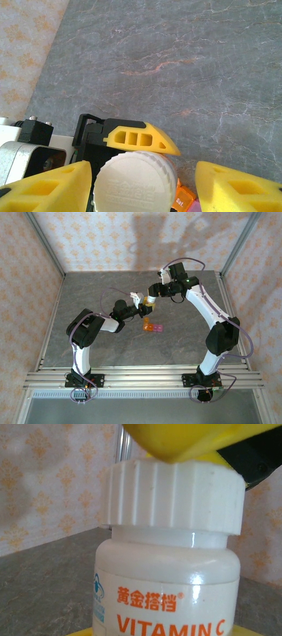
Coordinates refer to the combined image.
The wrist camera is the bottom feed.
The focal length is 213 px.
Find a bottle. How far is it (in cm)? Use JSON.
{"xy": [166, 602], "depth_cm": 4.7}
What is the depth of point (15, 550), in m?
0.46
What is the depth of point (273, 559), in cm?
58.1
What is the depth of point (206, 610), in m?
0.05
